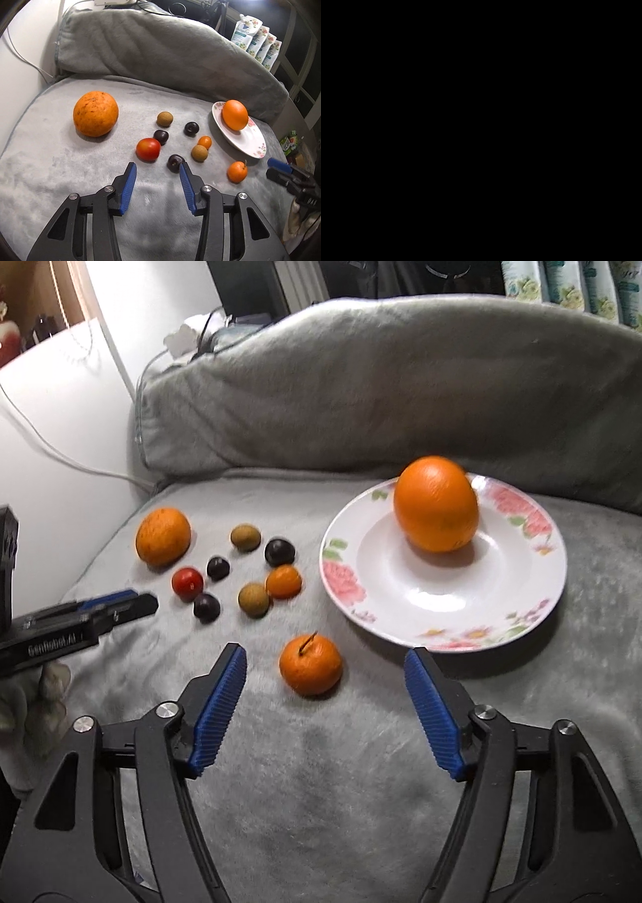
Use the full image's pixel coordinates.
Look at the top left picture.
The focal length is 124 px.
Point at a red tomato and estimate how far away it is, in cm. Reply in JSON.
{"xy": [148, 149], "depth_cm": 15.9}
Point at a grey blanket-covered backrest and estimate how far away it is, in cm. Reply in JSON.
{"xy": [160, 50], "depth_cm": 23.1}
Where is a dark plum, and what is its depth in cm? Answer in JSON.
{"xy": [175, 162], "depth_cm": 16.3}
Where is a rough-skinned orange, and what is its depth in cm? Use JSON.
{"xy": [95, 113], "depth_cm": 14.5}
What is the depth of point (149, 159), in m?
0.162
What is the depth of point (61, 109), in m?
0.184
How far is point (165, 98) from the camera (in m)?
0.285
